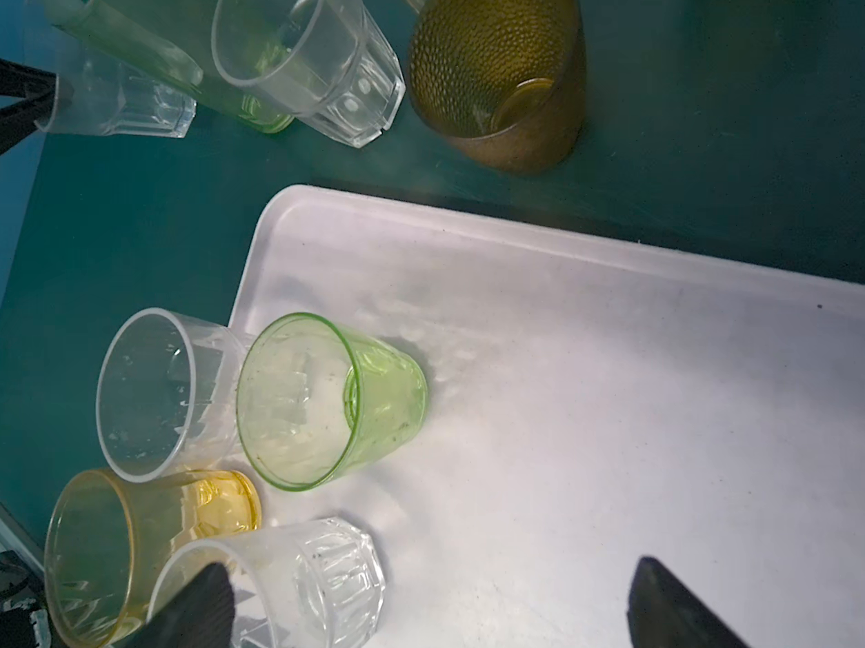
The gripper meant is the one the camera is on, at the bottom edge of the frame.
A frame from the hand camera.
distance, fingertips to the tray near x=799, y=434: 17.5 cm
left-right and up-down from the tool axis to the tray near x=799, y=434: right 15.0 cm / down 2.9 cm
